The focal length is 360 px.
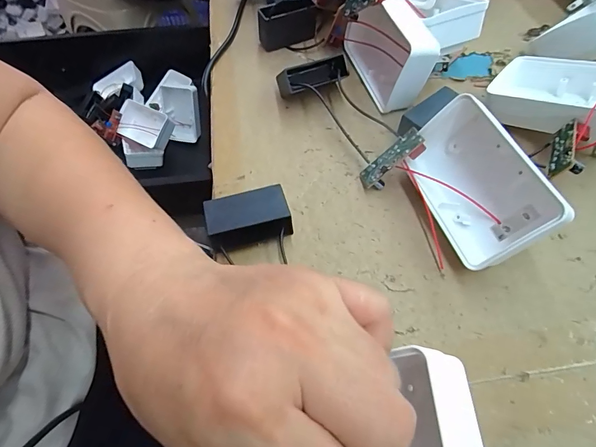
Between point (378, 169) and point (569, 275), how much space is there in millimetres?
126

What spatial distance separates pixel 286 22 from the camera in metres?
0.320

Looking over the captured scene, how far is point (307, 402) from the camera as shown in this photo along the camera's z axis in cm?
10.0

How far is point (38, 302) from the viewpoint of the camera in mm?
275

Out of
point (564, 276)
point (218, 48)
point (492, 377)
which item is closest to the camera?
point (492, 377)

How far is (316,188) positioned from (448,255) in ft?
0.301

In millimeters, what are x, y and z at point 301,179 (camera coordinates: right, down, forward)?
(2, -30, 244)

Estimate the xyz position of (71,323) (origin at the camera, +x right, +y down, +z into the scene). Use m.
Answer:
(-0.176, 0.078, 0.279)

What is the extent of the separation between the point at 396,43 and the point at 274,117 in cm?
10.3

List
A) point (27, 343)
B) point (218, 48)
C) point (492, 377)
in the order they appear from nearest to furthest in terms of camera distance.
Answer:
point (492, 377) → point (27, 343) → point (218, 48)

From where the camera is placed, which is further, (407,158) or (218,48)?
(218,48)

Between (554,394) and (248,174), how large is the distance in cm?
21.0

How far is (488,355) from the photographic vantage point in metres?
0.185

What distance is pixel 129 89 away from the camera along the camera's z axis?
0.633m

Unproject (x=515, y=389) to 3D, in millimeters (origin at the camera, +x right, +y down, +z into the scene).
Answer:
(107, 82, 177)

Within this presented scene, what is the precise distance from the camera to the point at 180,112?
1.976 ft

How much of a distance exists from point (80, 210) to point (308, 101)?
18.3 cm

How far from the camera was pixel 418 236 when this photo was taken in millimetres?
220

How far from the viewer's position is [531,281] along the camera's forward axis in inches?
8.06

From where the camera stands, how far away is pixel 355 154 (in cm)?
25.3

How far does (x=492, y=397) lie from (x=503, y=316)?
44mm

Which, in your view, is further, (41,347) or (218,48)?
(218,48)

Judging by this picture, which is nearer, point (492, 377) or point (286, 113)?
point (492, 377)
